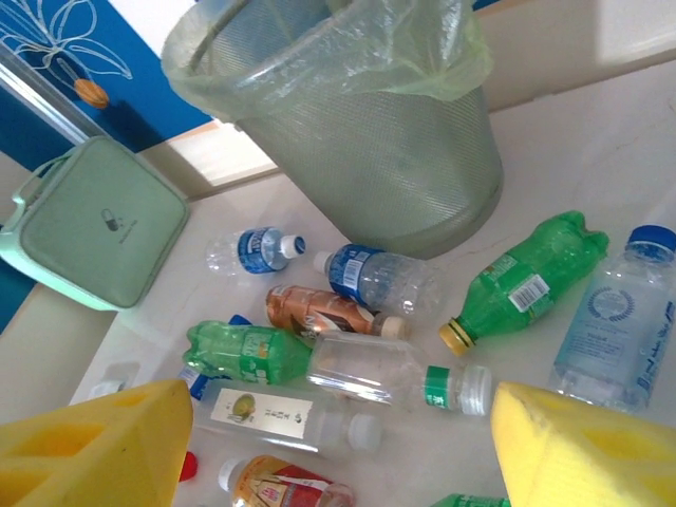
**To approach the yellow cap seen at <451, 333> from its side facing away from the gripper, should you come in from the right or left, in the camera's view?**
right

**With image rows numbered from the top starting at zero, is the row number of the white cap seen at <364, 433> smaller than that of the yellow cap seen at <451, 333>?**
no

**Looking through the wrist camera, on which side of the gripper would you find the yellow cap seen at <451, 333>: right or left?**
right

